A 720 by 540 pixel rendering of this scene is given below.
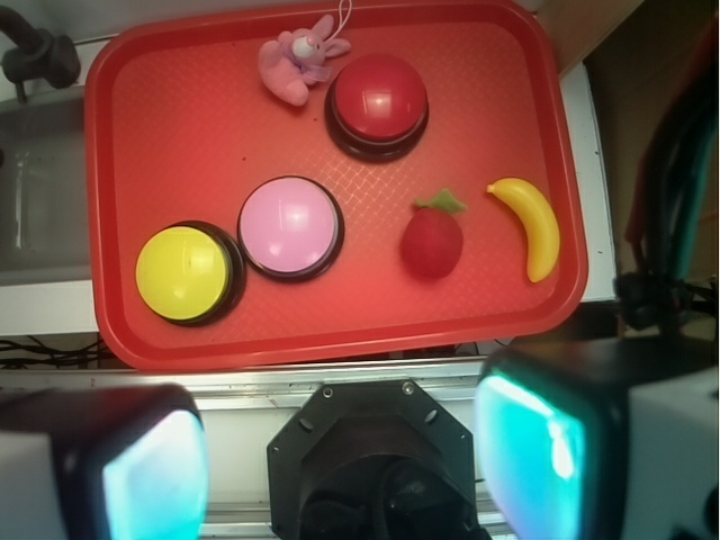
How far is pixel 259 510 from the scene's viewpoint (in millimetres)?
311

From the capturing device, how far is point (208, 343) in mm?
324

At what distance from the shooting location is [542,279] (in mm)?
322

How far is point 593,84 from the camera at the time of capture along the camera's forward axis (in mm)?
344

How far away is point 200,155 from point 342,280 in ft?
0.564

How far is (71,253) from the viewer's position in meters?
0.334

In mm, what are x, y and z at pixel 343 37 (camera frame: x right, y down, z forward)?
(2, -223, 338)

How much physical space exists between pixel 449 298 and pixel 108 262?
0.989 feet

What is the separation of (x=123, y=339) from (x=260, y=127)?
0.733 ft

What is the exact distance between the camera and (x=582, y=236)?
1.036 feet

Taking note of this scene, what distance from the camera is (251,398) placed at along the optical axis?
315mm

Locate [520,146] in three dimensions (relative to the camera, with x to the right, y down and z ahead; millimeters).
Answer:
(166, -120, 338)

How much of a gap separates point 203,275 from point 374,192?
0.162 m

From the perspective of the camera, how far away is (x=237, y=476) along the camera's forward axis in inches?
12.49

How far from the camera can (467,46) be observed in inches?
13.53

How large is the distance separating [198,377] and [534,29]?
1.445ft

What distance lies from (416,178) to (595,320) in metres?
0.211

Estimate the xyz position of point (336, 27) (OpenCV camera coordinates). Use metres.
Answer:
(-0.005, -0.230, 0.334)
